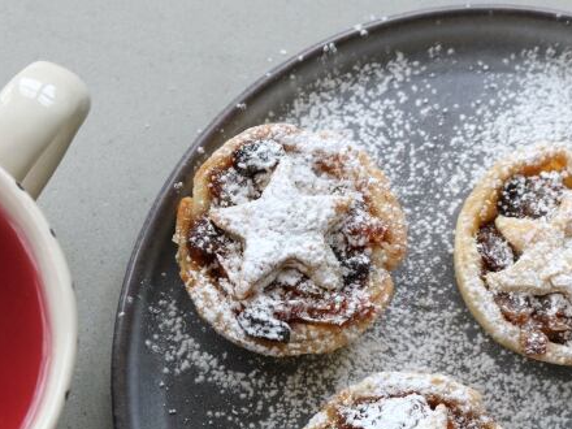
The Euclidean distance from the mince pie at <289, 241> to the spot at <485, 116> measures 3.1in.
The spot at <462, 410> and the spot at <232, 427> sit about 2.6in from each other.
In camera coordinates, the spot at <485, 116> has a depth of 20.4in.
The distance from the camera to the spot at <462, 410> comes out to 19.4in.
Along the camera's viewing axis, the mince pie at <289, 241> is 19.2in out.
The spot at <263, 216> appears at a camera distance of 19.3in.
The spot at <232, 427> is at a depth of 19.8in.
